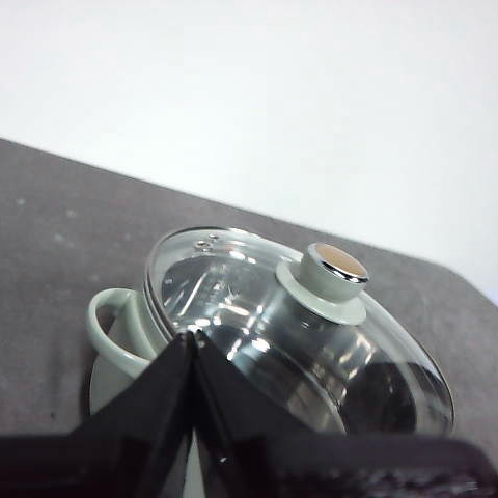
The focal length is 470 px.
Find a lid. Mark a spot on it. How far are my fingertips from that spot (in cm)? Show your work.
Where the fingertips would meet: at (191, 345), depth ≈ 13.3 cm
Lid: at (291, 315), depth ≈ 32.9 cm
Forward = object depth - fingertip depth = 32.9 - 13.3 = 19.6 cm
Right of the fingertips ≈ 7.0 cm
Down from the fingertips ≈ 1.9 cm
Total distance = √(forward² + right² + down²) = √(19.6² + 7.0² + 1.9²) = 20.9 cm
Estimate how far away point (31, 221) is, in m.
0.576
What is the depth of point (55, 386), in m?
0.383
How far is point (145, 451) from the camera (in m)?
0.069
